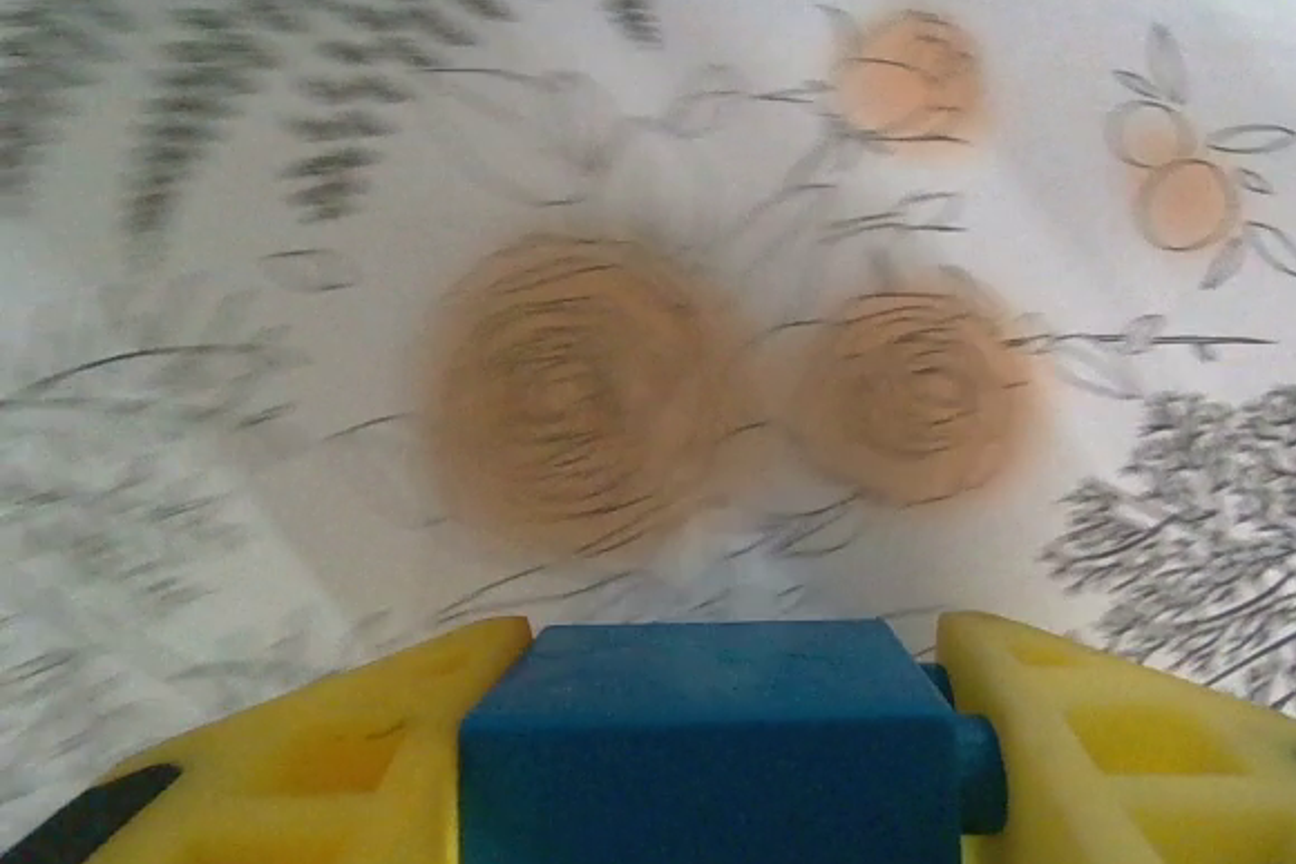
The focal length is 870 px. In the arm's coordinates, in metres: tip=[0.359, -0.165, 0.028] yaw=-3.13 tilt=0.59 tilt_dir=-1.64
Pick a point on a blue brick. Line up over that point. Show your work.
Blue brick: at (704, 757)
Spot straight below the gripper: (739, 663)
Error right in the image ≈ -0.004 m
Error up in the image ≈ -0.001 m
Image right, in the arm's axes = (cos(yaw), sin(yaw)) = (cos(-3.13), sin(-3.13)) = (-1.000, -0.012)
Image up, in the arm's axes = (-sin(yaw), cos(yaw)) = (0.012, -1.000)
Move = error right · image right + error up · image up = -0.004 · (-1.000, -0.012) + (-0.001) · (0.012, -1.000) = (0.004, 0.001) m
New position = tip + move = (0.359, -0.165) + (0.004, 0.001) = (0.363, -0.164) m
Length of the move = √(0.004² + 0.001²) = 0.004 m
Lined up to begin with (within 0.02 m)? 0.004 < 0.02, so yes
